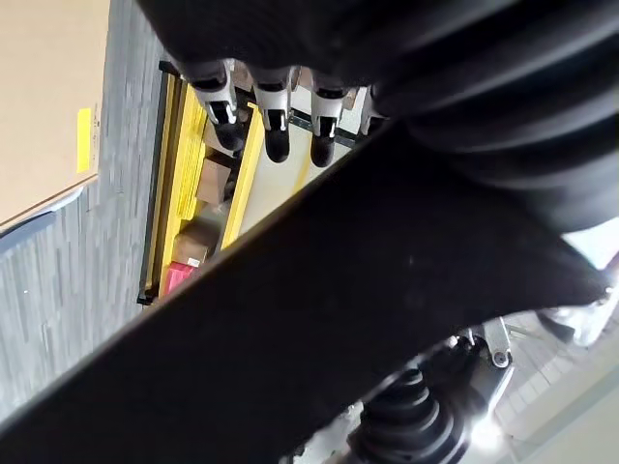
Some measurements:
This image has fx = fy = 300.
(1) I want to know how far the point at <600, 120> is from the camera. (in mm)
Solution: 62 mm
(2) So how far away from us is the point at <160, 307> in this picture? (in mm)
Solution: 88 mm
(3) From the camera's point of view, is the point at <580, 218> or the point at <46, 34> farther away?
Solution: The point at <46, 34>
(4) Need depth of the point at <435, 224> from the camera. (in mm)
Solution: 90 mm
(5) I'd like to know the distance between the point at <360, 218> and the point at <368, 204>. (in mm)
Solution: 6 mm
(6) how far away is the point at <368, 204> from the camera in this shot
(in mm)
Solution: 95 mm
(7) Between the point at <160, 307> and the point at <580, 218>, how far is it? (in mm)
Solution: 128 mm
